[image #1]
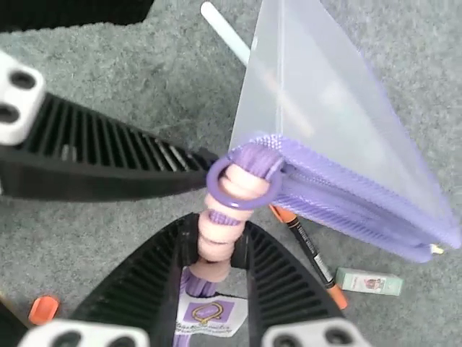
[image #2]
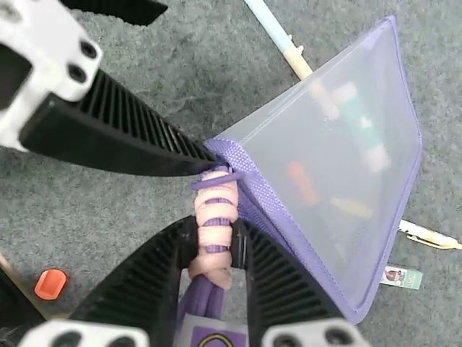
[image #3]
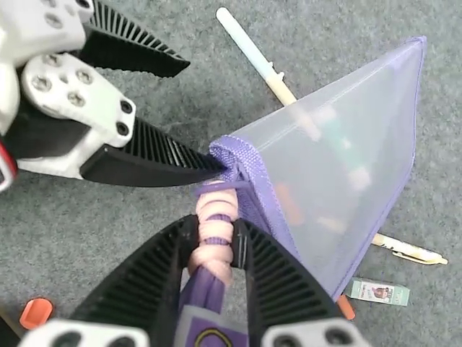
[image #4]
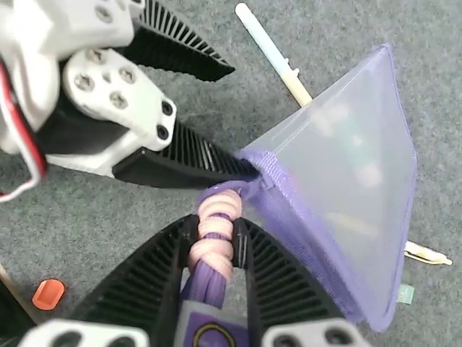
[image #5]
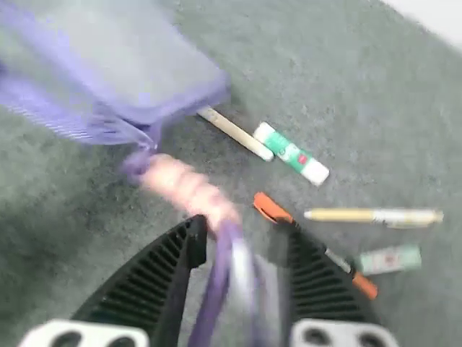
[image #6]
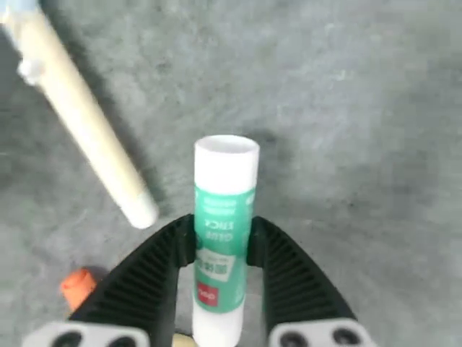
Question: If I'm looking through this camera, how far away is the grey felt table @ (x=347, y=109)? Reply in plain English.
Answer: As far as I can tell, the grey felt table @ (x=347, y=109) is 12.6 centimeters from the camera.

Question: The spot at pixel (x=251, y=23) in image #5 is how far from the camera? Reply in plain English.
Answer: The spot at pixel (x=251, y=23) in image #5 is at a depth of 38.6 centimeters.

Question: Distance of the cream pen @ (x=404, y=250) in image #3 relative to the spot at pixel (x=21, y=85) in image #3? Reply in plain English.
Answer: The real-world distance between the spot at pixel (x=21, y=85) in image #3 and the cream pen @ (x=404, y=250) in image #3 is approximately 32.1 centimeters.

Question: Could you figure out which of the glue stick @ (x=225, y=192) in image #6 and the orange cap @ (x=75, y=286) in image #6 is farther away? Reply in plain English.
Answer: Measured from the camera, the farther of the glue stick @ (x=225, y=192) in image #6 and the orange cap @ (x=75, y=286) in image #6 is the orange cap.

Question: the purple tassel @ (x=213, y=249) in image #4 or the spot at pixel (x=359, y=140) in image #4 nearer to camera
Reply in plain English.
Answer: Of the purple tassel @ (x=213, y=249) in image #4 and the spot at pixel (x=359, y=140) in image #4, the camera is closer to the purple tassel @ (x=213, y=249) in image #4.

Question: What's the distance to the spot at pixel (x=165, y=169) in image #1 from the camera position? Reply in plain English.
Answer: From the lens, the spot at pixel (x=165, y=169) in image #1 is about 9.7 centimeters away.

